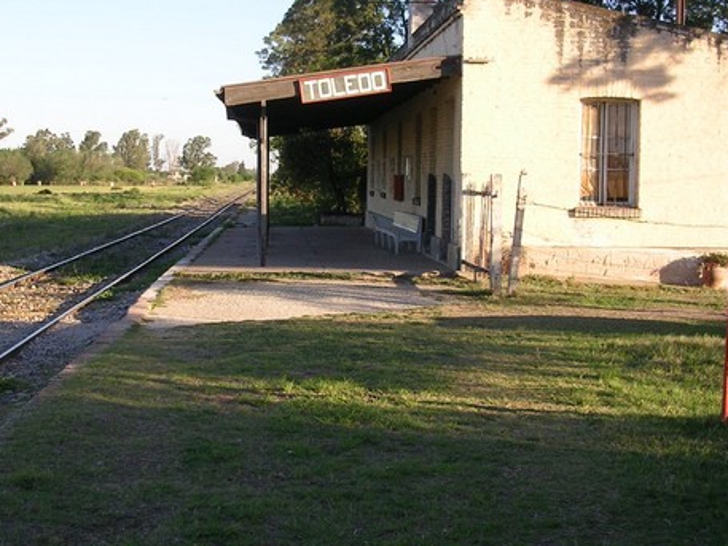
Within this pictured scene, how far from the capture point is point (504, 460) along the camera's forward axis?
19.5 ft

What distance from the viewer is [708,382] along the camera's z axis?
26.9 ft

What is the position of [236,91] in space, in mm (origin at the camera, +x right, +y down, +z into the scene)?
(-2160, -3081, 16522)

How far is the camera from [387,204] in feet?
91.1

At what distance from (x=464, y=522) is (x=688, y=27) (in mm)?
14943

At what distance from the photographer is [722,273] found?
56.1ft

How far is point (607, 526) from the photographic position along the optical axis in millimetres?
4879

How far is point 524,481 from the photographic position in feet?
18.2

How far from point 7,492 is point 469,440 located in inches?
112

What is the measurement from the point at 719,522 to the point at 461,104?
42.4 ft

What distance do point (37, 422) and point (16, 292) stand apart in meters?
10.6

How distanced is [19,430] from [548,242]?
40.3 feet

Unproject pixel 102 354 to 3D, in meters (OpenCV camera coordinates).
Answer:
(-2.61, 0.81, 9.69)

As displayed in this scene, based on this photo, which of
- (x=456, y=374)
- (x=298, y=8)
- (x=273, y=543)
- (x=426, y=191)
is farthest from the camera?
(x=298, y=8)

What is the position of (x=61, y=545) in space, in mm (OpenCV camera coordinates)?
(-1428, 1287, 4588)

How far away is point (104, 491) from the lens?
5392mm

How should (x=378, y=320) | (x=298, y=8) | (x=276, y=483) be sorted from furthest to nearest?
(x=298, y=8), (x=378, y=320), (x=276, y=483)

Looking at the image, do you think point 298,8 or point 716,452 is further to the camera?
point 298,8

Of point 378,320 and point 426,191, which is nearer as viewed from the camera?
point 378,320

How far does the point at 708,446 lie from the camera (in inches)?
244

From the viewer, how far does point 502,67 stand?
17.1 m

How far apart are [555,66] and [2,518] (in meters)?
14.2

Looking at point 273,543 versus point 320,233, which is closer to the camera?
point 273,543
